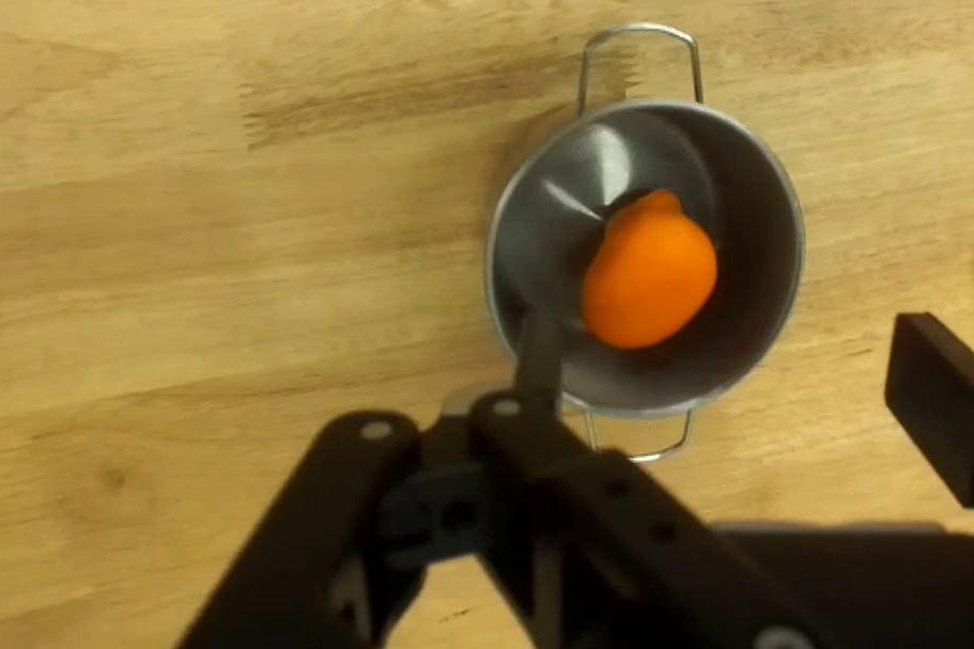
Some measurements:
The real-world width of the orange rubber duck seen at <650, 279> is close to 5 cm.
A straight line from the orange rubber duck seen at <650, 279> to the silver pot seen at <764, 233> would be 4 cm long.
